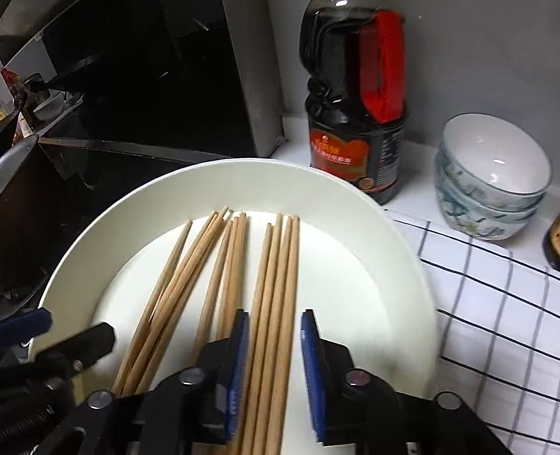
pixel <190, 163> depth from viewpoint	0.421 m
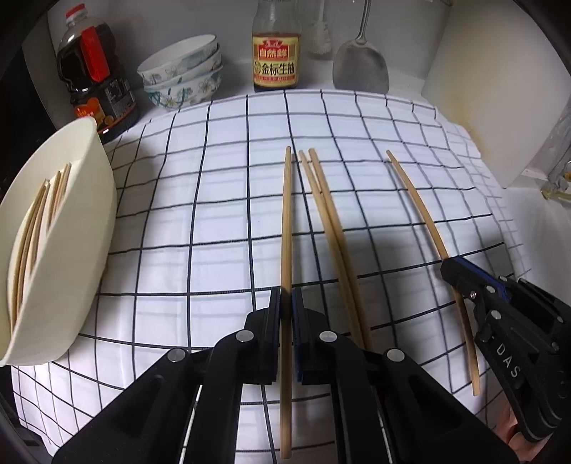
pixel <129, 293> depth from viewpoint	0.138 m
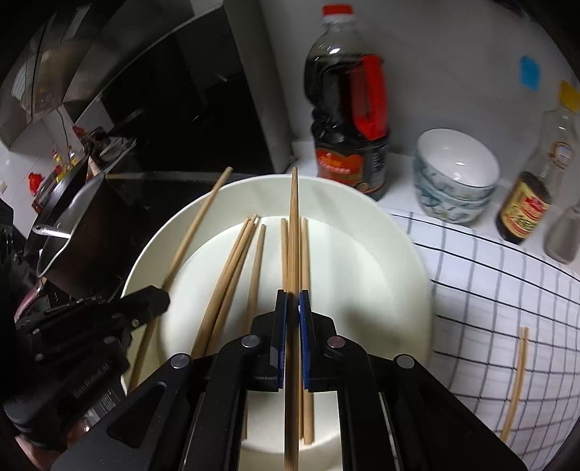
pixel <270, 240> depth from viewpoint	0.259 m
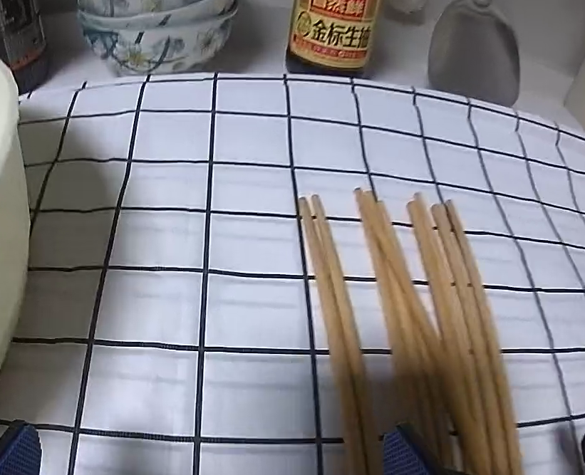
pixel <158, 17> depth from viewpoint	0.244 m
